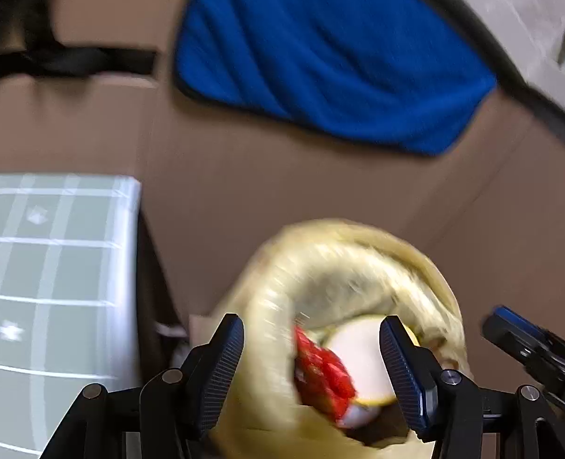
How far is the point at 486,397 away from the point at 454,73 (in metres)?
0.325

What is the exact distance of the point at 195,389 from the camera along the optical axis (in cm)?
6.8

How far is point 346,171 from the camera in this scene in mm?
335

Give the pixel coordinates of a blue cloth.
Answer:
(323, 50)

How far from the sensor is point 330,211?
384mm

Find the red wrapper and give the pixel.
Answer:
(326, 373)

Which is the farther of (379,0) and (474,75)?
(474,75)

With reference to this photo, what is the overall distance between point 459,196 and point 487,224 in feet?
0.213

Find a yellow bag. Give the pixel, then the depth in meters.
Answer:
(347, 265), 0.279 meters

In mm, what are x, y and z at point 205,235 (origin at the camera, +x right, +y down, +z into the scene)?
(-95, 7, 343)

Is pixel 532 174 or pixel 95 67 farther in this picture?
pixel 532 174

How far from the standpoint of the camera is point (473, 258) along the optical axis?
0.354m

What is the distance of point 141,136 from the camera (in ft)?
0.741

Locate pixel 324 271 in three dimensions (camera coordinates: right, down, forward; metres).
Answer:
(0.039, 0.040, 0.266)

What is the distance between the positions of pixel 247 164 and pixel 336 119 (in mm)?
99

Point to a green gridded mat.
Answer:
(43,284)

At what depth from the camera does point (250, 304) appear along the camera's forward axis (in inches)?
7.80

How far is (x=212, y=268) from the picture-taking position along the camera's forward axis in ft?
1.294

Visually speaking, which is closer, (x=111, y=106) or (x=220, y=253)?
(x=111, y=106)

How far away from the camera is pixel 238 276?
431mm

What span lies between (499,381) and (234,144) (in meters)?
0.461
